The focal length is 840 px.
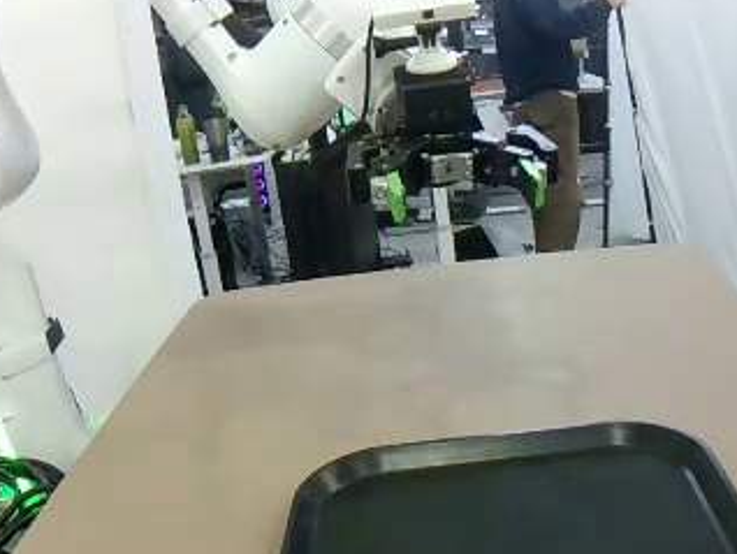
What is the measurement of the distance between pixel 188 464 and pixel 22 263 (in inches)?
13.98

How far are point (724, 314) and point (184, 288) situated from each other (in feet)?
5.09

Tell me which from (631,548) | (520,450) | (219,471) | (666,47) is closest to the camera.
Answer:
(631,548)

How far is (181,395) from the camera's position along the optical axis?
2.366ft

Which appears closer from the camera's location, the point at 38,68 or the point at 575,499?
the point at 575,499

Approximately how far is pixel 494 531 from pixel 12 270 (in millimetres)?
573

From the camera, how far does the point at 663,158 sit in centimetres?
274.4

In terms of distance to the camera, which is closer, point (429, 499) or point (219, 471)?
point (429, 499)

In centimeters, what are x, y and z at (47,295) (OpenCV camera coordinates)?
(-78.7, 3.1, 197.6)

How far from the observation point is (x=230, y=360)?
776 mm

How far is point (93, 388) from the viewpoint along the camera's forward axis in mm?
2059

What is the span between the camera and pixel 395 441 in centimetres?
57.3

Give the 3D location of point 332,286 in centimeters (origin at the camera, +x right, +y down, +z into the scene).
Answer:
(-4.1, 1.0, 95.7)

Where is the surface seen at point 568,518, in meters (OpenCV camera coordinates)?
(0.112, 0.132, 0.446)

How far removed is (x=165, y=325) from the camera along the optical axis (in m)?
2.03

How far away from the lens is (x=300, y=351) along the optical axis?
772 mm

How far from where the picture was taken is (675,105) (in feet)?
8.82

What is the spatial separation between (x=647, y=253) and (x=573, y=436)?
44.4 cm

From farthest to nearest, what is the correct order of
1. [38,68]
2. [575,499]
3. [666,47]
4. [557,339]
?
[666,47], [38,68], [557,339], [575,499]

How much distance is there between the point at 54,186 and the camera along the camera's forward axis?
190.2cm

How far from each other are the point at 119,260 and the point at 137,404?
4.318 feet

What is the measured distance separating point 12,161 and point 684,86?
2.39 m

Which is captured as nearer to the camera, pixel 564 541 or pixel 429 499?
pixel 564 541
